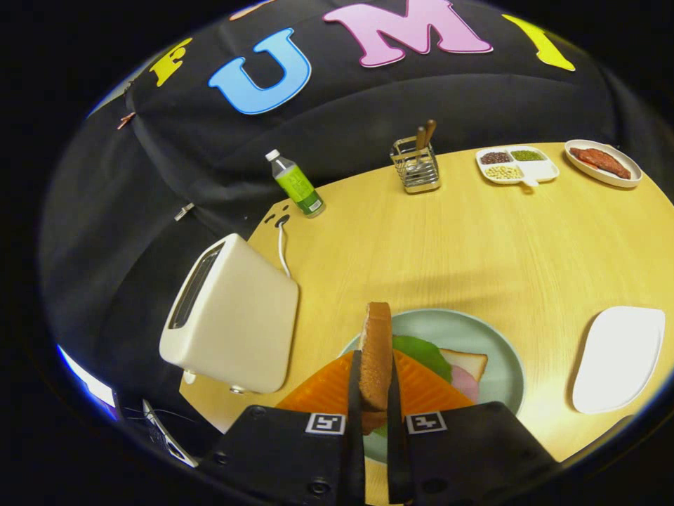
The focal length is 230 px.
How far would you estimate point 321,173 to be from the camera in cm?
70.5

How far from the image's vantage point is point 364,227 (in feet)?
1.420

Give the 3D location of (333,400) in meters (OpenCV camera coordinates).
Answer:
(-0.005, 0.075, 0.083)

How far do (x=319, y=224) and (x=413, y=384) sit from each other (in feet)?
1.560

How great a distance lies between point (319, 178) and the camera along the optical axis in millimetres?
723

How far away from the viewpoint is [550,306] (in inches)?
6.19

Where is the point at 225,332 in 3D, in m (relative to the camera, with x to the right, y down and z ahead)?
(-0.128, 0.096, 0.220)

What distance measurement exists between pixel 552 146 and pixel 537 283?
462 mm

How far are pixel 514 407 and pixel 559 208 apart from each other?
12.82 inches

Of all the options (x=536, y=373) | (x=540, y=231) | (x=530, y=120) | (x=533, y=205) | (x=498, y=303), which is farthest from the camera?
(x=530, y=120)

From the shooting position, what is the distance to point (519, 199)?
0.914 ft

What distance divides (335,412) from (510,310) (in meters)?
0.216

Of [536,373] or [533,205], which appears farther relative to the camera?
[533,205]

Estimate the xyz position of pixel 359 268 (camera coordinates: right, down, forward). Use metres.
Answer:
(0.035, 0.028, 0.357)

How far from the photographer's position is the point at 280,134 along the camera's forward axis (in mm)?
616

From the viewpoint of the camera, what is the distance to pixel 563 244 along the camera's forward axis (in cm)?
18.7

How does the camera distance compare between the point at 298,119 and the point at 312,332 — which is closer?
the point at 312,332

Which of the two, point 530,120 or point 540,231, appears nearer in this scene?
point 540,231

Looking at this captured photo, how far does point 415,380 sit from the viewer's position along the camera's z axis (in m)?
0.095

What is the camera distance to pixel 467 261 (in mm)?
262

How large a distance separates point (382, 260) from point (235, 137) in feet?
2.321

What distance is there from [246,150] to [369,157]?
0.430 m

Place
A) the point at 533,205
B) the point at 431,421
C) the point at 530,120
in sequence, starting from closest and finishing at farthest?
the point at 431,421, the point at 533,205, the point at 530,120
